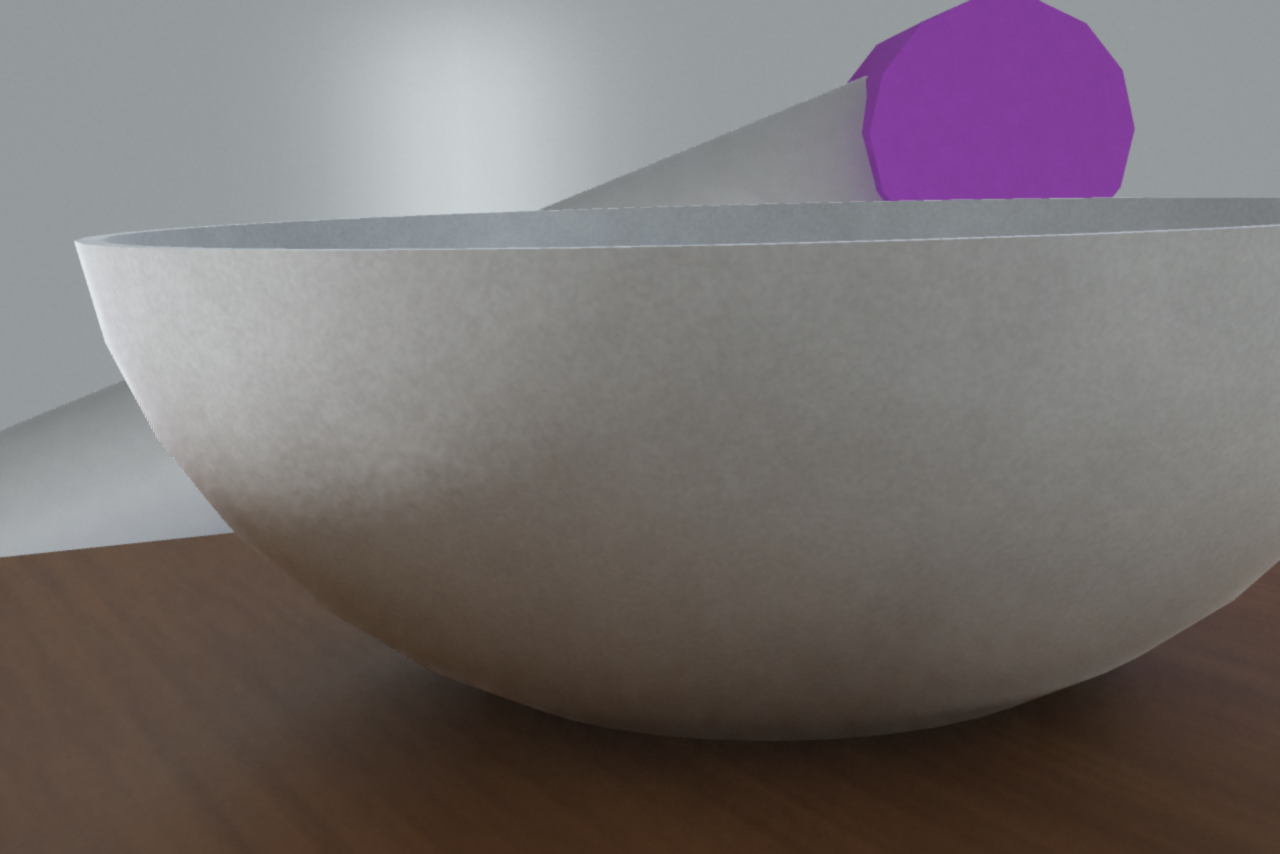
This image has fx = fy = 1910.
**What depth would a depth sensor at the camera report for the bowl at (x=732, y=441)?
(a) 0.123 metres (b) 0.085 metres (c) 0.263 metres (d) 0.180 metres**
(d) 0.180 metres

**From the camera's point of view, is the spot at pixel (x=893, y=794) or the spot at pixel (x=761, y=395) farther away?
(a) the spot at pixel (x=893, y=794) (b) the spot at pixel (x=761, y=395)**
(a) the spot at pixel (x=893, y=794)

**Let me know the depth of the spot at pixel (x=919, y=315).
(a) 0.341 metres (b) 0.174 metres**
(b) 0.174 metres

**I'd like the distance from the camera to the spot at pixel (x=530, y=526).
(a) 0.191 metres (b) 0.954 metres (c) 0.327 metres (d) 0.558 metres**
(a) 0.191 metres

